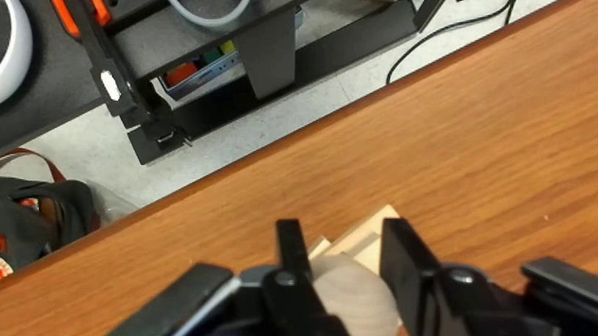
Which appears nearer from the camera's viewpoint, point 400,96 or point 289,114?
point 400,96

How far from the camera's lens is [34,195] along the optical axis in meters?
0.941

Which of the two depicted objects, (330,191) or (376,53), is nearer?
(330,191)

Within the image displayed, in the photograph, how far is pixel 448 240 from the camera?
32.4cm

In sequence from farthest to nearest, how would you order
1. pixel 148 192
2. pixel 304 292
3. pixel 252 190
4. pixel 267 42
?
pixel 148 192
pixel 267 42
pixel 252 190
pixel 304 292

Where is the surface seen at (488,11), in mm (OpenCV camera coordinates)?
(370, -307, 1108)

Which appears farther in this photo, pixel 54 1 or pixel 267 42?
pixel 267 42

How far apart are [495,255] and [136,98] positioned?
236 millimetres

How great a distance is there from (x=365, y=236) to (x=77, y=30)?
0.223 metres

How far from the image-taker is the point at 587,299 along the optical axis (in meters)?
0.119

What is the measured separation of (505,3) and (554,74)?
0.863 m

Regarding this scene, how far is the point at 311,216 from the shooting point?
12.71 inches

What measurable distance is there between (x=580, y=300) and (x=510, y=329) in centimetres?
3.0

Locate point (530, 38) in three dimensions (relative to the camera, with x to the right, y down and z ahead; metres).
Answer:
(0.134, -0.075, 0.329)

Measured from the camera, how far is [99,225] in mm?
1041

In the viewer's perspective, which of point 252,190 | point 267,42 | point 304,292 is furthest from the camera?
point 267,42

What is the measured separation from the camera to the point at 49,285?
0.318m

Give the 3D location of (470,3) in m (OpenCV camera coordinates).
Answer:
(0.336, -0.324, 1.109)

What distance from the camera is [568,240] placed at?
0.325 meters

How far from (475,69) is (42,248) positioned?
2.686ft

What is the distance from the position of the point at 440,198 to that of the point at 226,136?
0.810 m

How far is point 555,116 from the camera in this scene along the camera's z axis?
328 millimetres

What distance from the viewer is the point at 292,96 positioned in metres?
1.102
